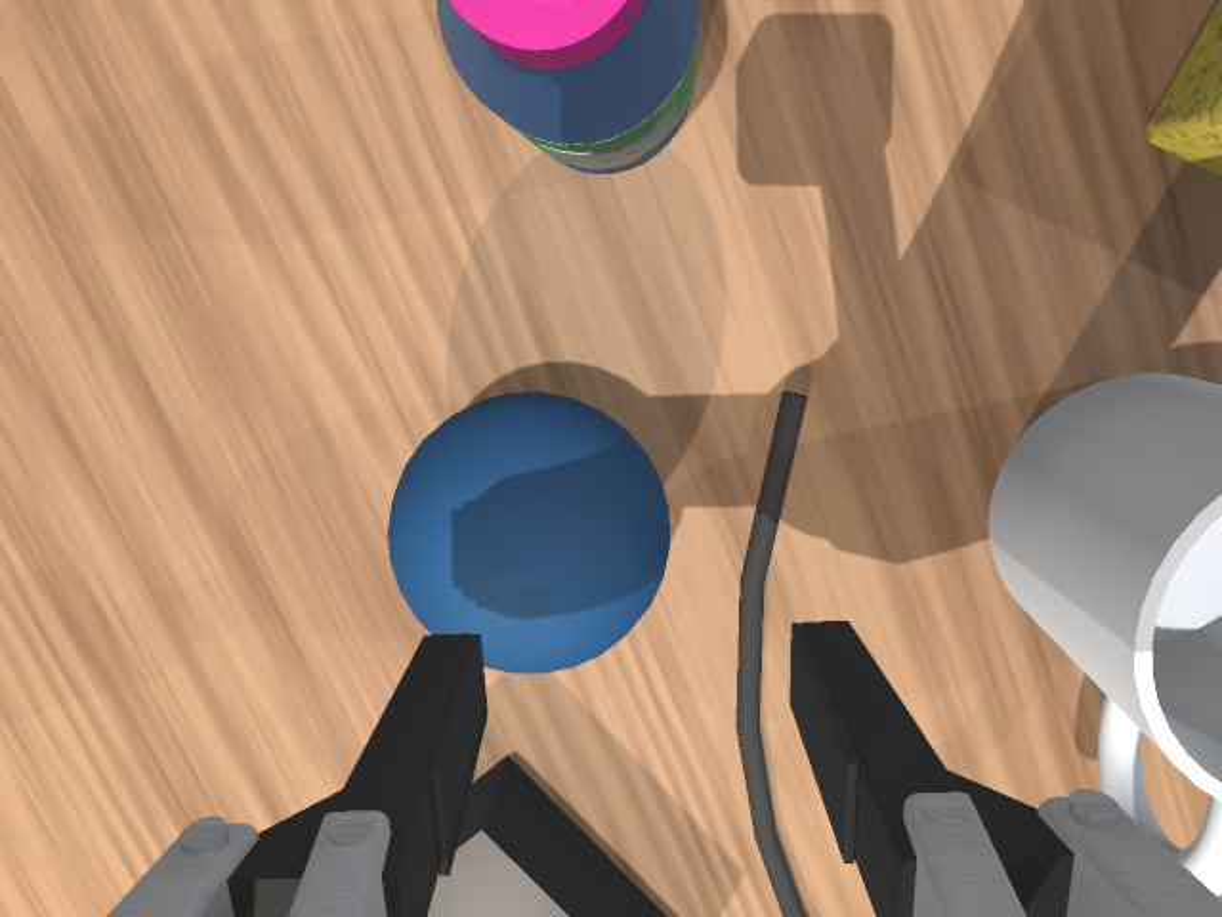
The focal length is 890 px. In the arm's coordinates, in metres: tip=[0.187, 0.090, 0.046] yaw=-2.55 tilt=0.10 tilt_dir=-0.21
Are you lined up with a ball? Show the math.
Ball: at (529, 532)
Where the gripper would land: (649, 548)
Error right in the picture ≈ -0.024 m
Error up in the picture ≈ 0.009 m
Picture right, in the arm's axes = (cos(yaw), sin(yaw)) = (cos(-2.55), sin(-2.55)) = (-0.830, -0.558)
Picture up, in the arm's axes = (-sin(yaw), cos(yaw)) = (0.558, -0.830)
Move = error right × picture right + error up × picture up = -0.024 × (-0.830, -0.558) + 0.009 × (0.558, -0.830) = (0.025, 0.006) m
Target = tip + move = (0.187, 0.090) + (0.025, 0.006) = (0.212, 0.096) m
Distance to move = √(0.025² + 0.006²) = 0.026 m
Lined up (within 0.02 m)? 0.026 ≥ 0.02, so no
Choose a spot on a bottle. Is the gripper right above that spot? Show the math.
Bottle: at (579, 73)
Where the gripper would land: (649, 548)
Error right in the picture ≈ -0.006 m
Error up in the picture ≈ 0.091 m
Picture right, in the arm's axes = (cos(yaw), sin(yaw)) = (cos(-2.55), sin(-2.55)) = (-0.830, -0.558)
Picture up, in the arm's axes = (-sin(yaw), cos(yaw)) = (0.558, -0.830)
Move = error right × picture right + error up × picture up = -0.006 × (-0.830, -0.558) + 0.091 × (0.558, -0.830) = (0.056, -0.072) m
Target = tip + move = (0.187, 0.090) + (0.056, -0.072) = (0.243, 0.018) m
Distance to move = √(0.056² + (-0.072)²) = 0.091 m
Lined up (within 0.02 m)? 0.091 ≥ 0.02, so no
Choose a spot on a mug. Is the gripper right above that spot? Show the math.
Mug: at (1110, 568)
Where the gripper would land: (649, 548)
Error right in the picture ≈ 0.090 m
Error up in the picture ≈ 0.000 m
Picture right, in the arm's axes = (cos(yaw), sin(yaw)) = (cos(-2.55), sin(-2.55)) = (-0.830, -0.558)
Picture up, in the arm's axes = (-sin(yaw), cos(yaw)) = (0.558, -0.830)
Move = error right × picture right + error up × picture up = 0.090 × (-0.830, -0.558) + 0.000 × (0.558, -0.830) = (-0.075, -0.050) m
Target = tip + move = (0.187, 0.090) + (-0.075, -0.050) = (0.112, 0.040) m
Distance to move = √((-0.075)² + (-0.050)²) = 0.090 m
Lined up (within 0.02 m)? 0.090 ≥ 0.02, so no
